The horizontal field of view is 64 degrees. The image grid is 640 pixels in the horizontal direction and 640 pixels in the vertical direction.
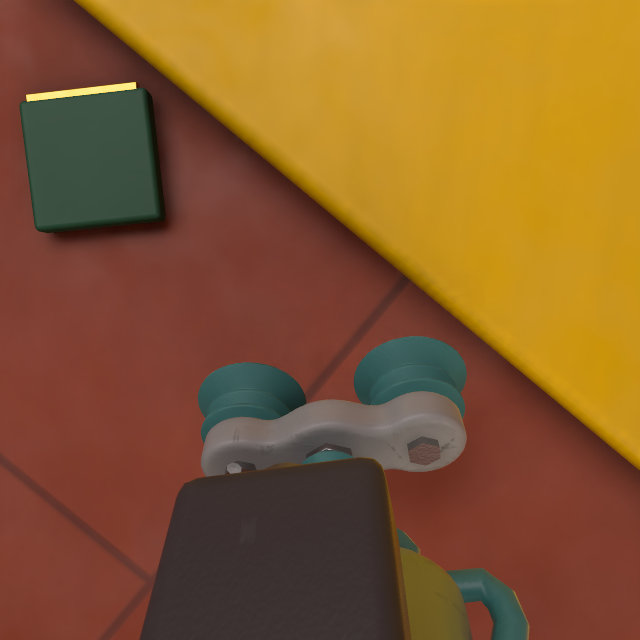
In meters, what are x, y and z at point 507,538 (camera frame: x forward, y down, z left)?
(0.190, 0.081, -0.070)

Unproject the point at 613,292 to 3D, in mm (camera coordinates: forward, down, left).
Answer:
(166, -9, -95)

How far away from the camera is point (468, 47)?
0.163 metres

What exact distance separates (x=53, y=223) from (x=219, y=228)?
58 mm

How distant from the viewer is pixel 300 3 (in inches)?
6.46

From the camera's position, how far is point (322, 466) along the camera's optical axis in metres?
0.074

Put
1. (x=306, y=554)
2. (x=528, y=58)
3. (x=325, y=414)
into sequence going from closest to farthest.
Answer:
(x=306, y=554)
(x=325, y=414)
(x=528, y=58)

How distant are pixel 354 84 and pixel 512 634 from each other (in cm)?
15.3

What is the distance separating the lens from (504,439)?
0.188 metres

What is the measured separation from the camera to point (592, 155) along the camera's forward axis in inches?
6.45

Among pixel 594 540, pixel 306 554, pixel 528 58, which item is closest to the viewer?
pixel 306 554

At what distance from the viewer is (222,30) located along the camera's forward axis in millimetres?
165

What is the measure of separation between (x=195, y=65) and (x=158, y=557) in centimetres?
17.7

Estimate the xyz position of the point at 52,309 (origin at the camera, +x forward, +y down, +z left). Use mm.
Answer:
(191, -4, 100)

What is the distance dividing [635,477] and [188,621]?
0.604ft

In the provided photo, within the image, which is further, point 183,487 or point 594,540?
point 594,540

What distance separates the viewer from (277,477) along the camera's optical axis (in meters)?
0.074

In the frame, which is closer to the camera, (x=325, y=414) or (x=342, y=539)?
(x=342, y=539)

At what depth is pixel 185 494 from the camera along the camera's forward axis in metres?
0.075

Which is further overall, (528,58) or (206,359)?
(206,359)

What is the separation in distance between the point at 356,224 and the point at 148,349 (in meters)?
0.090

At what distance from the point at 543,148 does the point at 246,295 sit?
0.112 metres

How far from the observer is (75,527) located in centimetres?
19.5
